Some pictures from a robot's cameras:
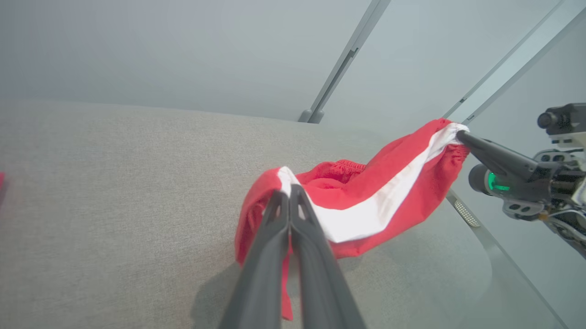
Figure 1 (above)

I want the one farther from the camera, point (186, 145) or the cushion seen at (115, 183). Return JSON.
{"estimate": "point (186, 145)"}
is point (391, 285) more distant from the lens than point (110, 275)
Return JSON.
{"estimate": true}
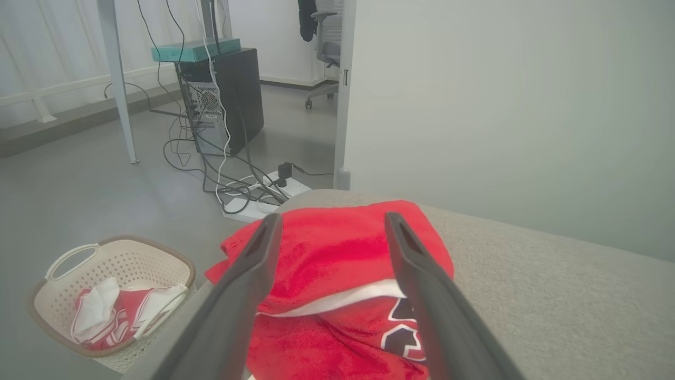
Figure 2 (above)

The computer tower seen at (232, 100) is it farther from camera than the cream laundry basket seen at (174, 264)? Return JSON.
{"estimate": true}
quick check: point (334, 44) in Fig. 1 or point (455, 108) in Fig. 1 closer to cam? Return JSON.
{"estimate": "point (334, 44) in Fig. 1"}
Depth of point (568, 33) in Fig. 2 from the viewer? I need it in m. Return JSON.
{"estimate_m": 0.426}
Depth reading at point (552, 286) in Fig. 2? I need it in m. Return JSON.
{"estimate_m": 0.269}
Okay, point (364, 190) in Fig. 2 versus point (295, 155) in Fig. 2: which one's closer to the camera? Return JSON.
{"estimate": "point (364, 190) in Fig. 2"}
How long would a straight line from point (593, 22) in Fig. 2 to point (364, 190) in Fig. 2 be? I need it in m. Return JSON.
{"estimate_m": 0.586}
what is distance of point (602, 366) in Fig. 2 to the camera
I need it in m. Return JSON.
{"estimate_m": 0.197}
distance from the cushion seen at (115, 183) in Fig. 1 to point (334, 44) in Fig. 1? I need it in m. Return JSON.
{"estimate_m": 0.701}
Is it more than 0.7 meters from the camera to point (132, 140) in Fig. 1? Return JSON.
{"estimate": false}
